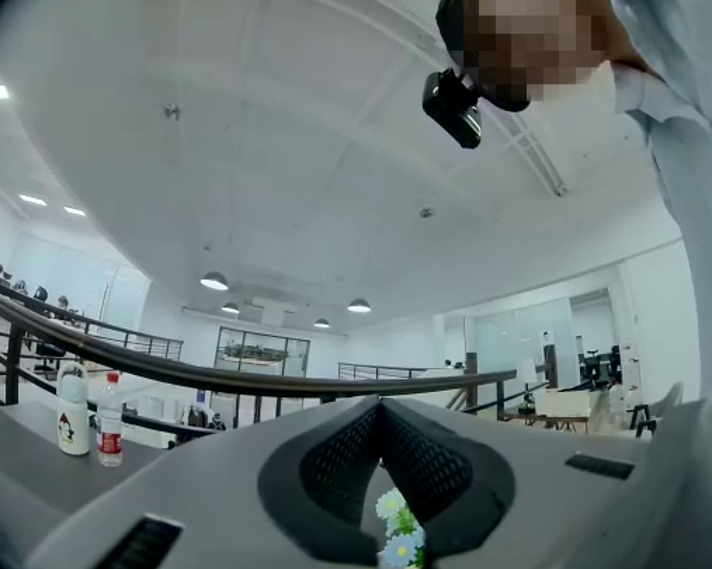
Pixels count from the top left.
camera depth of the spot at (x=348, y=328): 748 cm.
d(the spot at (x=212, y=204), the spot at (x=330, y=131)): 275 cm.
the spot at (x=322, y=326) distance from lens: 721 cm.
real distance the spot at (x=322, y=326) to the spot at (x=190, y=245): 462 cm.
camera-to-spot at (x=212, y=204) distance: 365 cm.
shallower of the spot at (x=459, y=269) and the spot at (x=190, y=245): The spot at (x=459, y=269).
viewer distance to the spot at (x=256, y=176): 313 cm.
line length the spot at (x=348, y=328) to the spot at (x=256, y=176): 562 cm.
